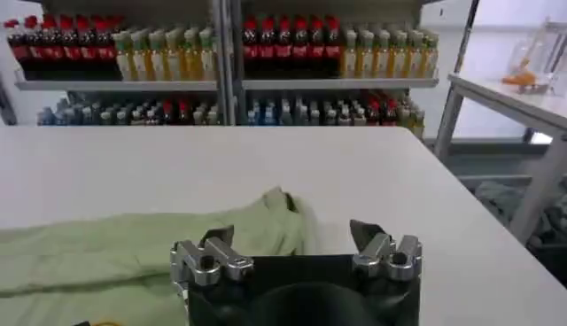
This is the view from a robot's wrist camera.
The camera depth at point <381, 120> is 141 cm.
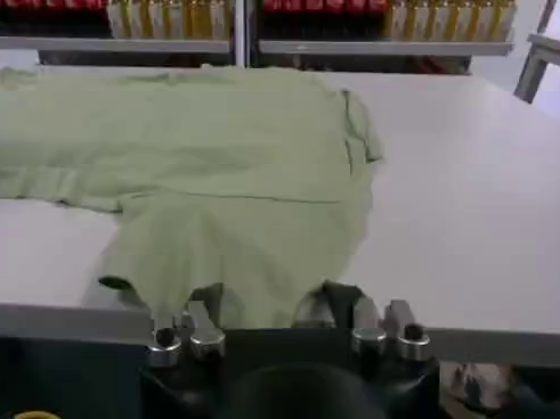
The camera depth at point <181, 147> is 39 cm.
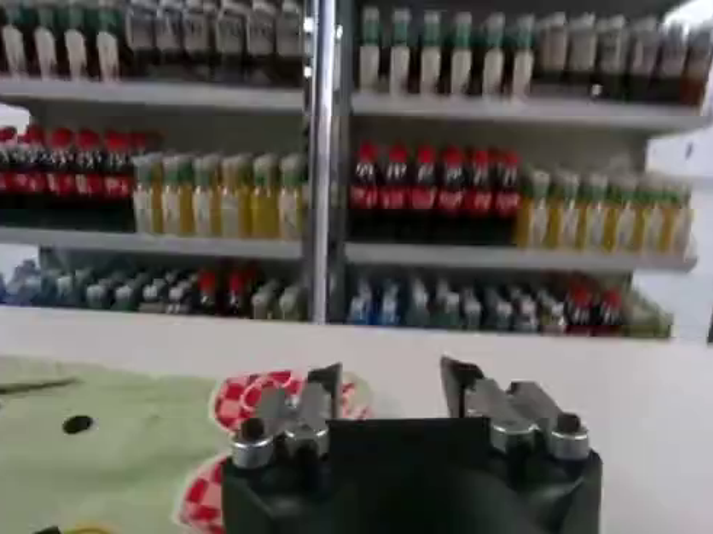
The camera depth at point <289, 350> is 44 cm.
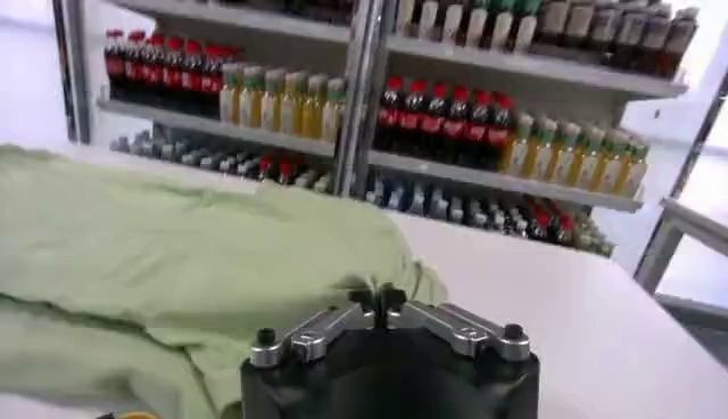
The camera depth at point <518, 229> is 126 cm.
